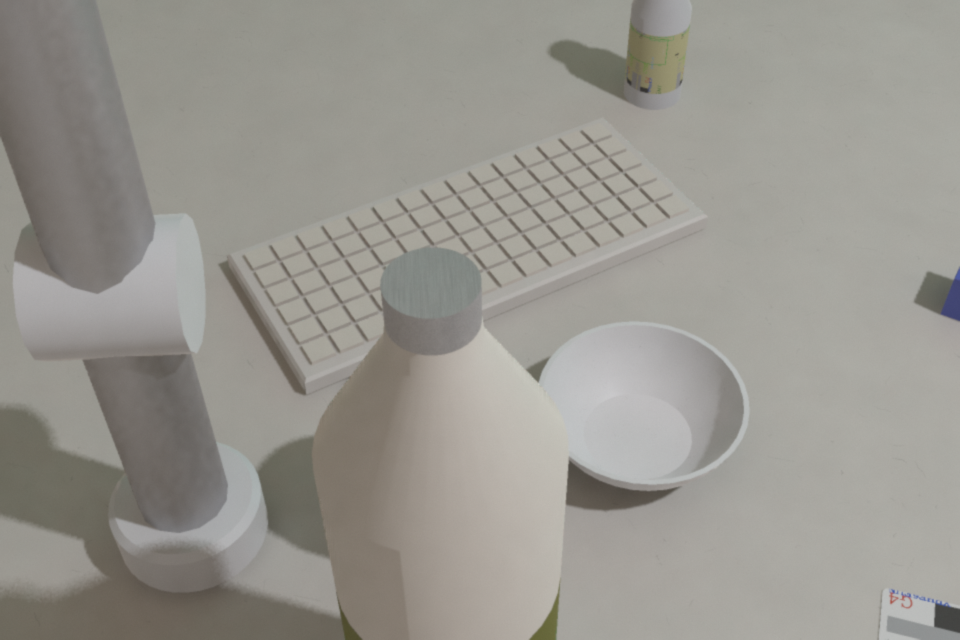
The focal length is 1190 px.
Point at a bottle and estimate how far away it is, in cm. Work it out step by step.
Position in the image: (442, 472)
Opposite edges: (313, 443), (567, 443)
Apparent size = 567 − 313 = 254 px
Physical size ≈ 8.6 cm
Depth = focal length × physical size ÷ apparent size = 1190 × 8.6 ÷ 254 = 40.3 cm
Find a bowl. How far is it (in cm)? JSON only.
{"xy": [646, 404], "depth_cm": 71.5}
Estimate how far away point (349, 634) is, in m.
0.458
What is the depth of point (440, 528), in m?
0.376
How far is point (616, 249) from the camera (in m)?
0.794
